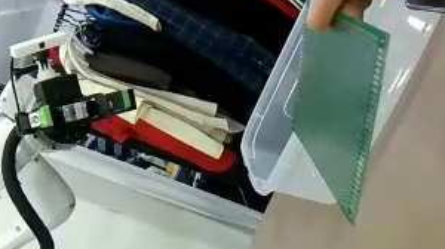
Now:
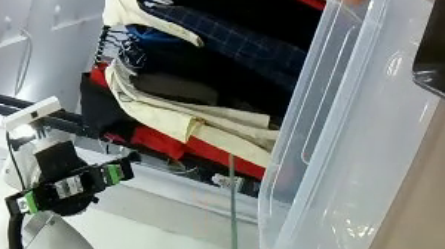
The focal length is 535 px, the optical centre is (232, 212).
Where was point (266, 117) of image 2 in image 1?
[214, 105]
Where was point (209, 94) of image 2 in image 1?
[162, 77]
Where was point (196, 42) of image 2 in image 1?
[155, 26]
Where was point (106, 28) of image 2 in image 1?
[64, 7]
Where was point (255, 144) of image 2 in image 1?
[201, 130]
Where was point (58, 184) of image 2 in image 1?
[65, 108]
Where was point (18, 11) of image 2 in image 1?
out of view
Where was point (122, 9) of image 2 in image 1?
out of view
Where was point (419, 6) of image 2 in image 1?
out of view
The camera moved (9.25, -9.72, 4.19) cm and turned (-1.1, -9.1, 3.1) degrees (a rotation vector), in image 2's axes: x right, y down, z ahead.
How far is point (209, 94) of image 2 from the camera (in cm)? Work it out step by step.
Same point in image 1: (162, 77)
Lens distortion: too large to triangulate
Estimated depth: about 176.6 cm
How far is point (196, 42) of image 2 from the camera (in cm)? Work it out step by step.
Same point in image 1: (155, 26)
Lens distortion: too large to triangulate
Estimated depth: about 165.0 cm
